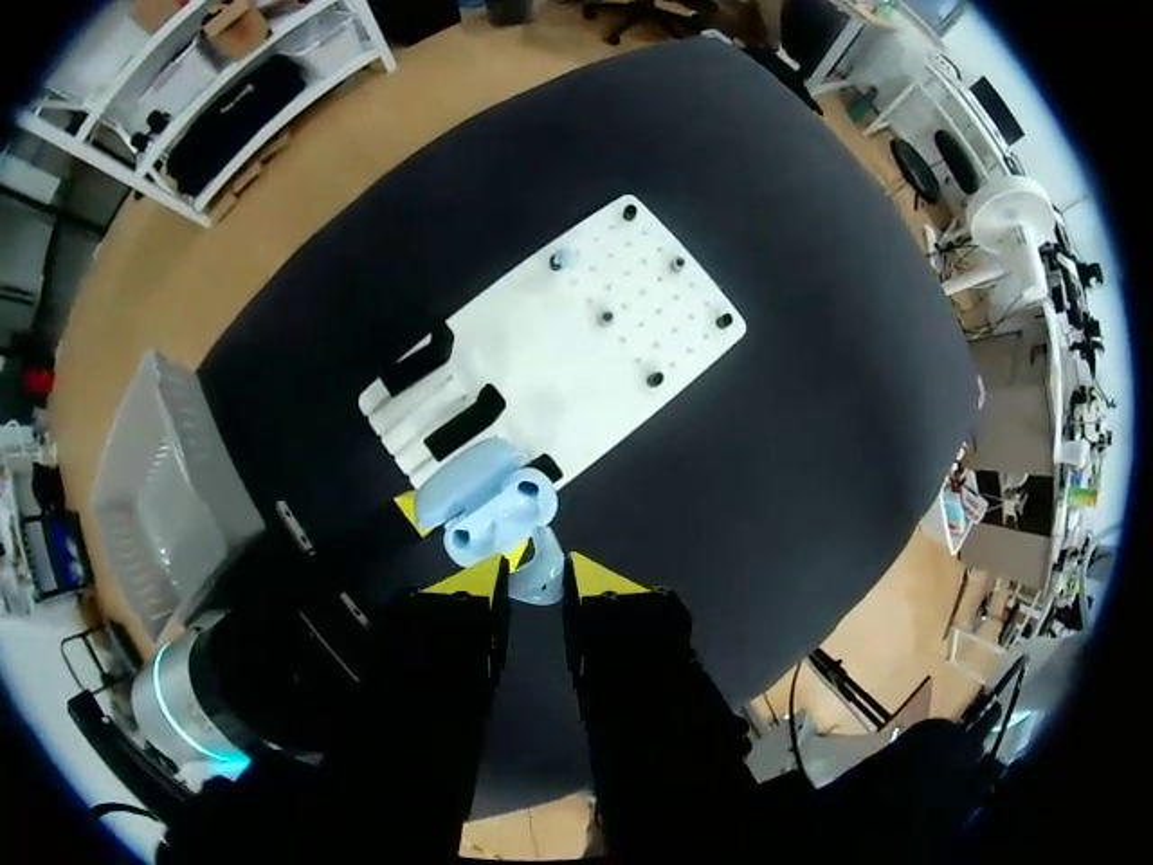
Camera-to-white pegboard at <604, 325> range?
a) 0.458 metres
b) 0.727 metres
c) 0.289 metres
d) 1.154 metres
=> c
